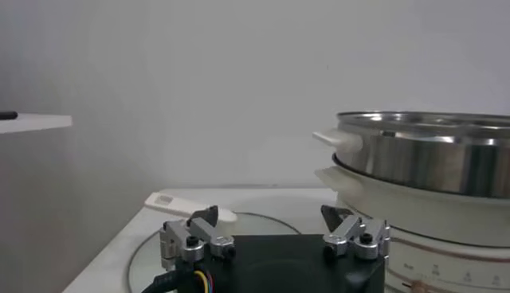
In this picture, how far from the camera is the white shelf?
Approximately 39.1 cm
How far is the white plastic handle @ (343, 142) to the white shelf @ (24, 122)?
Approximately 47.1 cm
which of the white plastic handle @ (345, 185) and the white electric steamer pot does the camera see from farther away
The white plastic handle
